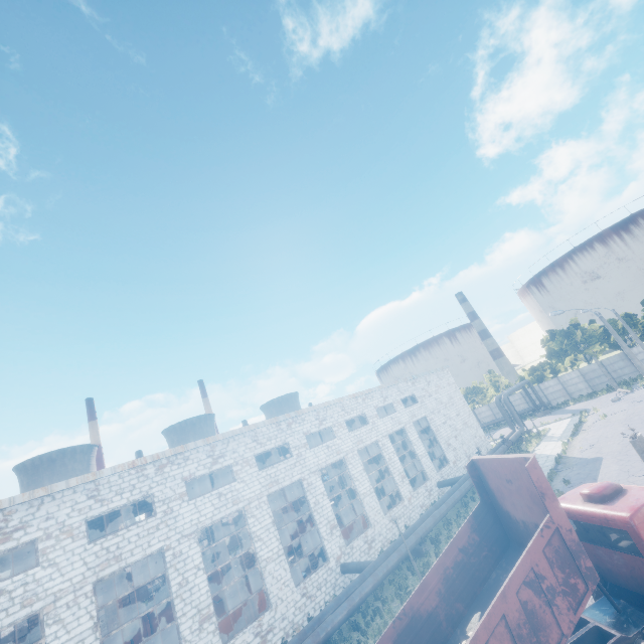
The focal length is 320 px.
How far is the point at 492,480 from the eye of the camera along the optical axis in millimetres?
10000

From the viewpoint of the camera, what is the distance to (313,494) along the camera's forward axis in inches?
872

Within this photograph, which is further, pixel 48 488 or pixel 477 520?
pixel 48 488

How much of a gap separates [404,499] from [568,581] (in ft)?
71.7

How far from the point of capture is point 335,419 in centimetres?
2692

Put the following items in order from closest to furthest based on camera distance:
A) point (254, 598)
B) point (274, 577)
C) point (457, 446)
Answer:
point (274, 577) < point (254, 598) < point (457, 446)

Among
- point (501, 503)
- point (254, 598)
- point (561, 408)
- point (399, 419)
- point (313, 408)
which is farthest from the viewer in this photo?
point (561, 408)

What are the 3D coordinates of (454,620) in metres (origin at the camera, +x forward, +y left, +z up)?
(9.04, -3.71, -8.38)

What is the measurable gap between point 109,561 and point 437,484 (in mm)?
26114

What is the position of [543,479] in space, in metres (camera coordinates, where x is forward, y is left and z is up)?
(7.87, -5.42, -3.85)

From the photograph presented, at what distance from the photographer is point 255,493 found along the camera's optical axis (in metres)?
19.8

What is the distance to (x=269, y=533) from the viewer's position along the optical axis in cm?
1911

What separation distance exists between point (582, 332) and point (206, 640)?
55.4 m

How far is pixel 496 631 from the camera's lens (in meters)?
6.63

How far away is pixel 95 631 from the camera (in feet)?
43.1

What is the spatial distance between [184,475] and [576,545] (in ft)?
57.5

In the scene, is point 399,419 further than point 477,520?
Yes

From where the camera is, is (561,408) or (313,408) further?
(561,408)

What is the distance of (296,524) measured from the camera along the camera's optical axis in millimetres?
34531

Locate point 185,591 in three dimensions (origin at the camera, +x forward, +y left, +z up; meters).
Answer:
(15.49, 6.56, -12.95)

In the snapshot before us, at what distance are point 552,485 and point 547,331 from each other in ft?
142

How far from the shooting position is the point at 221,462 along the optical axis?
1959cm

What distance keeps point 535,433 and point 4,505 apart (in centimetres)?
4505
